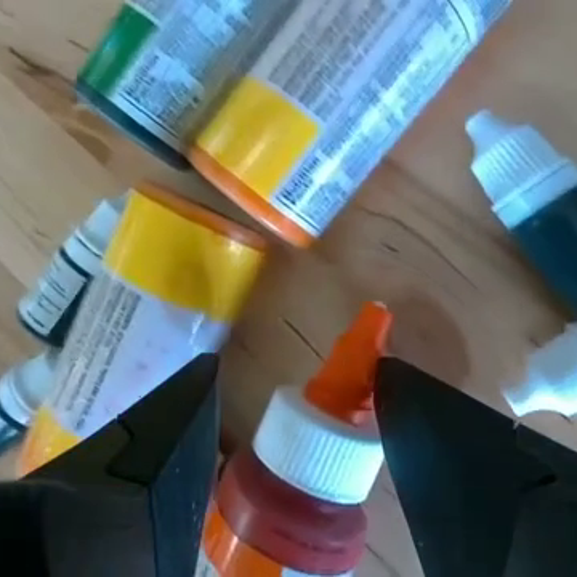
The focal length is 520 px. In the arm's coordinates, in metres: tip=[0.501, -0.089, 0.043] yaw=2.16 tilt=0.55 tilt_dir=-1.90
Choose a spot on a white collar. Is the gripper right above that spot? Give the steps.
White collar: at (308, 457)
Spot straight below the gripper: (307, 383)
Gap right in the picture ≈ 0.003 m
Gap up in the picture ≈ -0.014 m
Picture right, in the arm's axes = (cos(yaw), sin(yaw)) = (cos(2.16), sin(2.16)) = (-0.556, 0.831)
Picture up, in the arm's axes = (-sin(yaw), cos(yaw)) = (-0.831, -0.556)
Move = gap right × picture right + gap up × picture up = 0.003 × (-0.556, 0.831) + (-0.014) × (-0.831, -0.556) = (0.010, 0.010) m
Goal = tip + move = (0.501, -0.089) + (0.010, 0.010) = (0.511, -0.079) m
Distance to move = √(0.010² + 0.010²) = 0.014 m
Lined up (within 0.02 m)? 0.014 < 0.02, so yes
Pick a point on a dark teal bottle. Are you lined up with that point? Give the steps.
Dark teal bottle: at (561, 226)
Spot straight below the gripper: (307, 383)
Gap right in the picture ≈ 0.052 m
Gap up in the picture ≈ 0.033 m
Picture right, in the arm's axes = (cos(yaw), sin(yaw)) = (cos(2.16), sin(2.16)) = (-0.556, 0.831)
Picture up, in the arm's axes = (-sin(yaw), cos(yaw)) = (-0.831, -0.556)
Move = gap right × picture right + gap up × picture up = 0.052 × (-0.556, 0.831) + 0.033 × (-0.831, -0.556) = (-0.056, 0.025) m
Goal = tip + move = (0.501, -0.089) + (-0.056, 0.025) = (0.445, -0.064) m
Distance to move = √((-0.056)² + 0.025²) = 0.061 m
Lined up (within 0.02 m)? 0.061 ≥ 0.02, so no
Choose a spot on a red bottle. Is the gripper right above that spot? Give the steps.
Red bottle: at (289, 497)
Spot straight below the gripper: (307, 383)
Gap right in the picture ≈ -0.001 m
Gap up in the picture ≈ -0.021 m
Picture right, in the arm's axes = (cos(yaw), sin(yaw)) = (cos(2.16), sin(2.16)) = (-0.556, 0.831)
Picture up, in the arm's axes = (-sin(yaw), cos(yaw)) = (-0.831, -0.556)
Move = gap right × picture right + gap up × picture up = -0.001 × (-0.556, 0.831) + (-0.021) × (-0.831, -0.556) = (0.018, 0.011) m
Goal = tip + move = (0.501, -0.089) + (0.018, 0.011) = (0.519, -0.078) m
Distance to move = √(0.018² + 0.011²) = 0.021 m
Lined up (within 0.02 m)? 0.021 ≥ 0.02, so no
